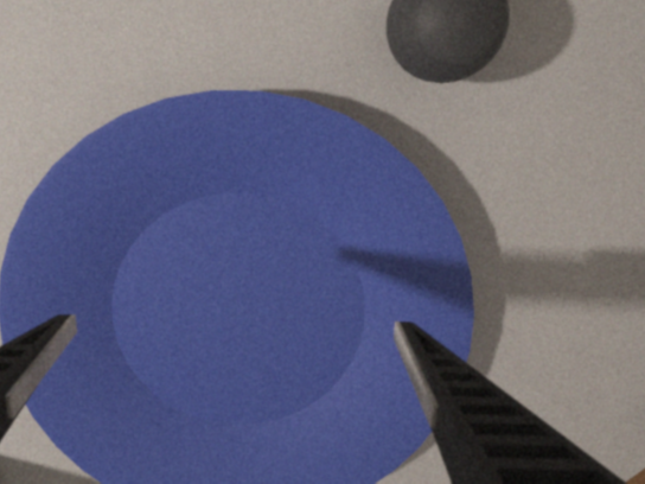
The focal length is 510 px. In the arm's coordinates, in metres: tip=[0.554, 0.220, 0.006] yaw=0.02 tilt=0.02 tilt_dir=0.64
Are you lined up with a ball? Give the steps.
Ball: pixel (447, 20)
Spot straight below the gripper: (247, 233)
Gap right in the image ~ 0.062 m
Gap up in the image ~ 0.080 m
Image right, in the arm's axes = (cos(yaw), sin(yaw)) = (cos(0.02), sin(0.02)) = (1.000, 0.020)
Image up, in the arm's axes = (-sin(yaw), cos(yaw)) = (-0.020, 1.000)
Move = gap right * image right + gap up * image up = 0.062 * (1.000, 0.020) + 0.080 * (-0.020, 1.000) = (0.060, 0.081) m
Target = tip + move = (0.554, 0.220) + (0.060, 0.081) = (0.614, 0.301) m
Length of the move = sqrt(0.060**2 + 0.081**2) = 0.101 m
Lined up (within 0.02 m)? 0.101 >= 0.02, so no
